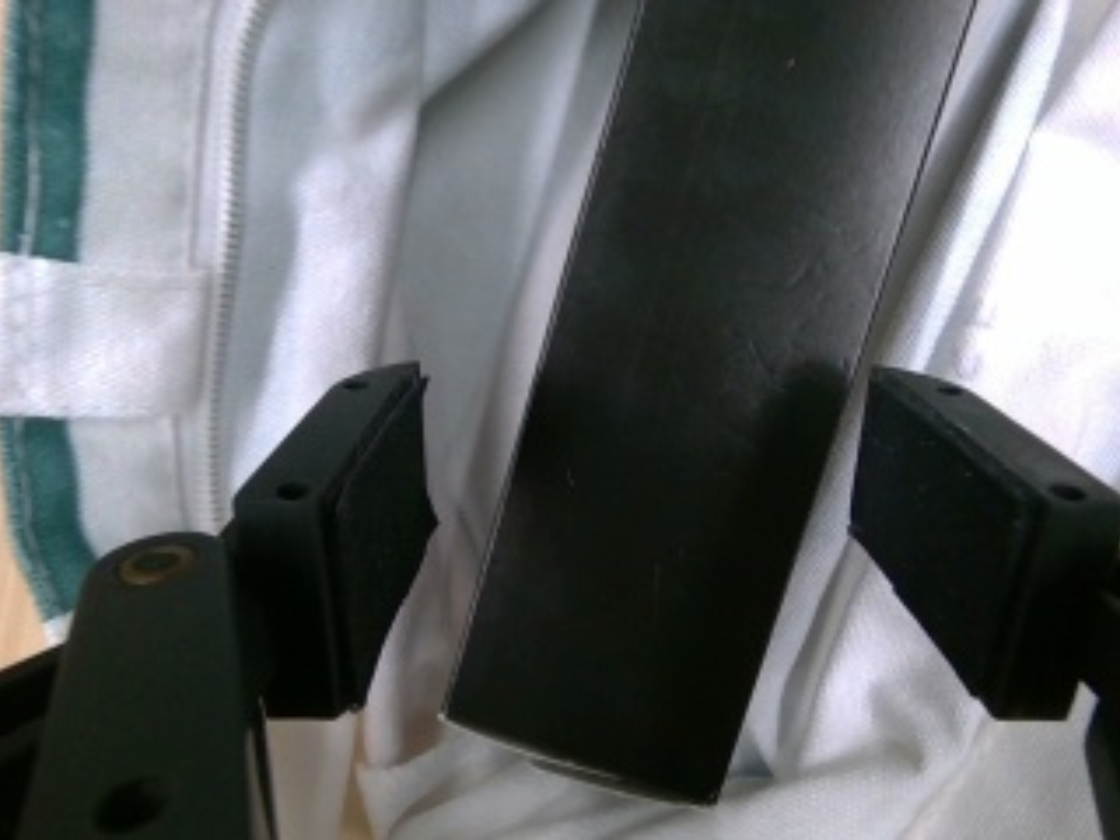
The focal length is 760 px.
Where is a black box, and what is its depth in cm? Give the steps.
Position in the image: (726, 351)
Opposite edges: (550, 324), (842, 410)
Apparent size = sqrt((842 - 550)**2 + (410 - 324)**2) = 304 px
Real size ~ 4.7 cm
Distance = focal length * real size / apparent size = 760 * 4.7 / 304 = 11.8 cm
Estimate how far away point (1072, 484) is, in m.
0.073
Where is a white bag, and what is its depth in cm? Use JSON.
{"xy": [1111, 225], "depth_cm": 14.3}
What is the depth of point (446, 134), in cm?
17.9
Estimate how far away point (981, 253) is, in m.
0.146
